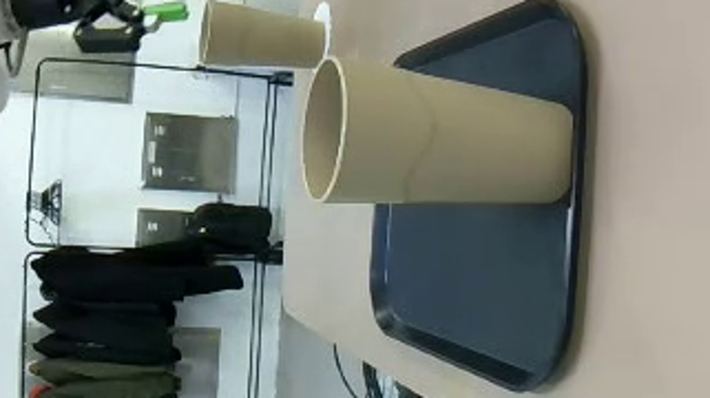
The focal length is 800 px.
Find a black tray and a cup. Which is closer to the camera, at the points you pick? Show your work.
Black tray: pixel (472, 279), depth ≈ 61.3 cm
Cup: pixel (394, 135), depth ≈ 43.1 cm
Compare the depths: 43.1 < 61.3
Closer to the camera: cup
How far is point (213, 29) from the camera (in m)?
0.968
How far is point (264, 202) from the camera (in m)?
4.314
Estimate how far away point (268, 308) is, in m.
4.309
